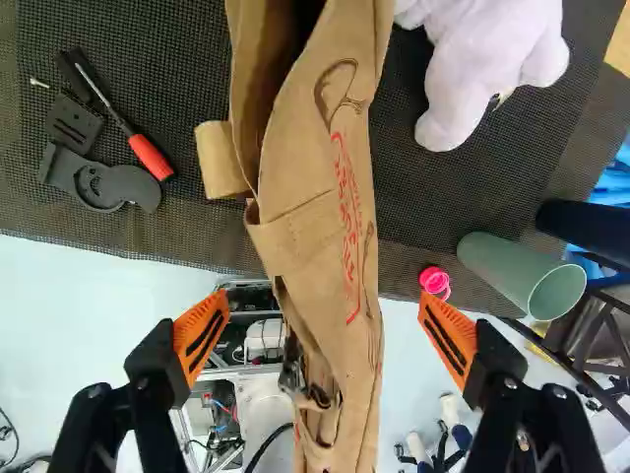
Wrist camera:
Determine whether the spot at pixel (422, 266) is positioned at a distance of less than 360 millimetres from the camera. True or false?
=> False.
For this image, determine the depth of the spot at pixel (578, 210). In mm, please. Use a full sentence.
=> Looking through the camera, the spot at pixel (578, 210) is about 399 millimetres away.
Relative to the camera, is the spot at pixel (266, 439) farther off than the spot at pixel (431, 241)? True or false?
=> True.
I need to know: is the spot at pixel (188, 253) nearer the camera than the spot at pixel (128, 152) is? True or false?
=> False.
What's the distance from my viewpoint to the spot at pixel (385, 279), in mm? Use a full sentence.
=> The range from the camera to the spot at pixel (385, 279) is 472 millimetres.
Let me check the distance from the spot at pixel (422, 266) to the spot at pixel (578, 210). In mm, please. Use a full sentence.
=> The vector from the spot at pixel (422, 266) to the spot at pixel (578, 210) has a length of 276 millimetres.
